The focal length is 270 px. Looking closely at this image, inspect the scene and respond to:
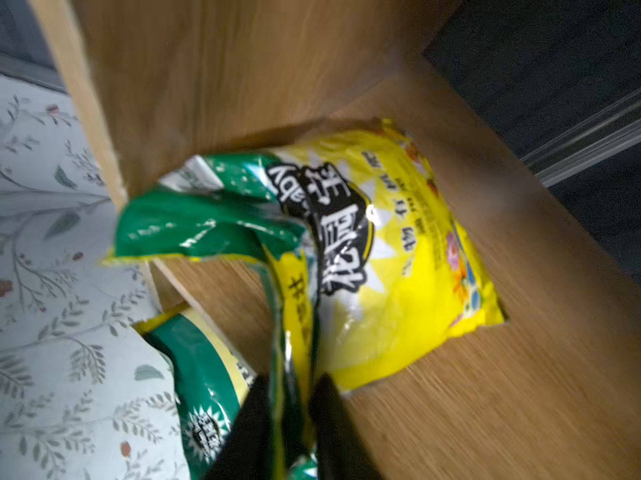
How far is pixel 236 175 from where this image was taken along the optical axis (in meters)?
0.078

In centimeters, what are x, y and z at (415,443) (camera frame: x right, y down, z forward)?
(3.6, 7.3, 10.8)

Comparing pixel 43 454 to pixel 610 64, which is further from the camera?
pixel 610 64

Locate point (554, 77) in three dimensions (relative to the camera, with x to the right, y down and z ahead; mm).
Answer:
(263, -173, 327)

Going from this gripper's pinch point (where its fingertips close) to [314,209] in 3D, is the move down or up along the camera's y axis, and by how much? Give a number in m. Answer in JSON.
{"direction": "up", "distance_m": 0.058}

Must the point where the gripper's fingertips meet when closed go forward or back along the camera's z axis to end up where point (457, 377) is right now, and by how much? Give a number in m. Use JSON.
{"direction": "forward", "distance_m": 0.033}

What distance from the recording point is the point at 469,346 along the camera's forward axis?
0.454 feet

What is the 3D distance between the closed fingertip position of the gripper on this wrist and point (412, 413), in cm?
5.0

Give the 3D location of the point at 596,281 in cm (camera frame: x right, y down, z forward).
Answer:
(20.7, 2.9, 22.3)

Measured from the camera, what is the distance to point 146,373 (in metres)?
0.208

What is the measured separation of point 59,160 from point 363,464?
324mm

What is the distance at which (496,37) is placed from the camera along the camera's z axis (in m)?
0.304

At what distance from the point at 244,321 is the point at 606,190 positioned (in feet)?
1.581

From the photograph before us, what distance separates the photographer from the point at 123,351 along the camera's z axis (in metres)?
0.206

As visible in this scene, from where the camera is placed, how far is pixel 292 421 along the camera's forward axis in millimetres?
71

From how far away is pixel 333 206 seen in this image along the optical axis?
0.089m

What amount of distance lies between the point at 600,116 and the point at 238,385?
0.493 meters

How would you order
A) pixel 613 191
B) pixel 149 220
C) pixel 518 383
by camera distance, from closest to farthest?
pixel 149 220 < pixel 518 383 < pixel 613 191

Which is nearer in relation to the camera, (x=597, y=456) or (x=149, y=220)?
(x=149, y=220)

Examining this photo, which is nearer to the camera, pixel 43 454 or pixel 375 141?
pixel 375 141

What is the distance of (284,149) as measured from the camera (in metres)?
0.092

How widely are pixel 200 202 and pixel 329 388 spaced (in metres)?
0.065

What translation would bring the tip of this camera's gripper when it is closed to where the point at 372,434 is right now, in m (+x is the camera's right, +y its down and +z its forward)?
(0.027, 0.017, 0.006)

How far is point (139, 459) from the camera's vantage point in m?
0.190

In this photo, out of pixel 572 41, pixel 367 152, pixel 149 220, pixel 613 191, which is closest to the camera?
pixel 149 220

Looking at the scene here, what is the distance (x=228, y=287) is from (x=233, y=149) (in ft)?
0.148

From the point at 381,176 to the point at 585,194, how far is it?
17.03 inches
